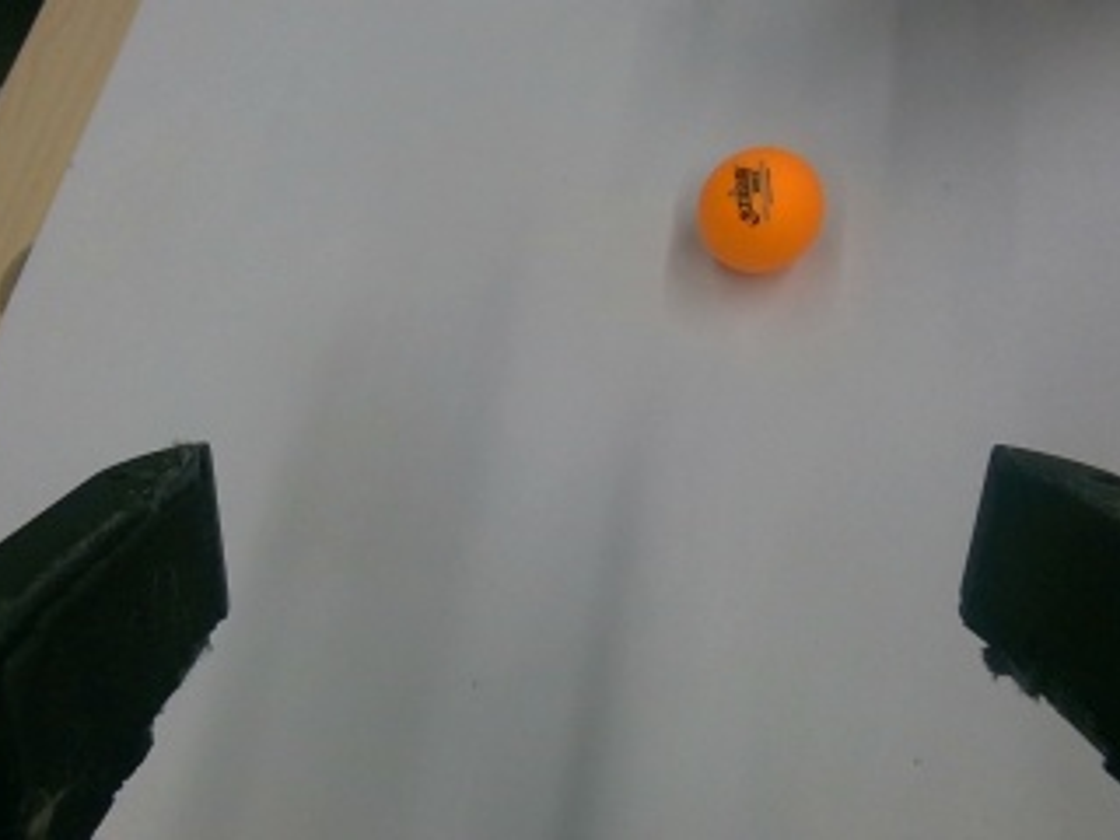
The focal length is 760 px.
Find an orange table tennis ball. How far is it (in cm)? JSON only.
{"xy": [757, 215], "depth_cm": 23.7}
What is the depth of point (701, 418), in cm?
25.7
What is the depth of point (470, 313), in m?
0.293
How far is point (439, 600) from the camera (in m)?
0.256
